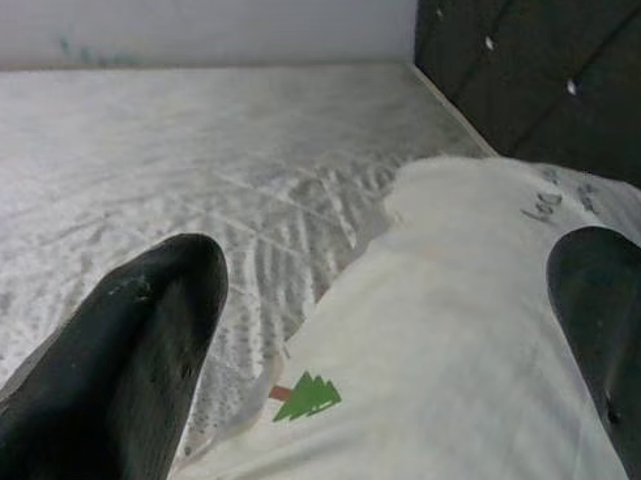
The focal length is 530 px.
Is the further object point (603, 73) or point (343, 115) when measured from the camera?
point (343, 115)

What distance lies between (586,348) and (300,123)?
3.232 feet

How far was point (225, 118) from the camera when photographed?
1055mm

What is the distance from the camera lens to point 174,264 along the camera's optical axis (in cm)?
8.6

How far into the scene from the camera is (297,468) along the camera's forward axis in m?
0.31

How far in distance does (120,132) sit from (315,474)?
0.85 m

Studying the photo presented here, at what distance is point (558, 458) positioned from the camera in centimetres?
28.4

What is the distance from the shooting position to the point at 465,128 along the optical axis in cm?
102.0

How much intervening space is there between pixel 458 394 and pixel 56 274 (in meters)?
0.54

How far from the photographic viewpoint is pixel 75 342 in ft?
0.22

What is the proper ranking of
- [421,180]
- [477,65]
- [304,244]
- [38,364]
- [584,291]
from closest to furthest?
[38,364]
[584,291]
[421,180]
[304,244]
[477,65]

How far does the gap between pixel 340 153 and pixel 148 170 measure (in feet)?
1.05

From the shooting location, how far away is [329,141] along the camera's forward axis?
0.97 meters

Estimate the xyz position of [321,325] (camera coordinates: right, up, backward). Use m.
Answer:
(0.001, -0.068, -0.424)

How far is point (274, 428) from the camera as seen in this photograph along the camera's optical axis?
0.35 meters

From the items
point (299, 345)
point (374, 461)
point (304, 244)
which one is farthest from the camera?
point (304, 244)

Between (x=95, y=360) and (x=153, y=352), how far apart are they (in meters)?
0.01

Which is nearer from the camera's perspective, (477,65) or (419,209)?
(419,209)

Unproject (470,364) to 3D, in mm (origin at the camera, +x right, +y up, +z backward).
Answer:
(94, -78, -330)

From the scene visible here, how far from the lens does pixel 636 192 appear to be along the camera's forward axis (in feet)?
1.85

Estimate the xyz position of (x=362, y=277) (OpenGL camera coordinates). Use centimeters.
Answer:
(3.5, -3.1, -44.5)

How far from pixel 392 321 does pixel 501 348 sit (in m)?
0.08
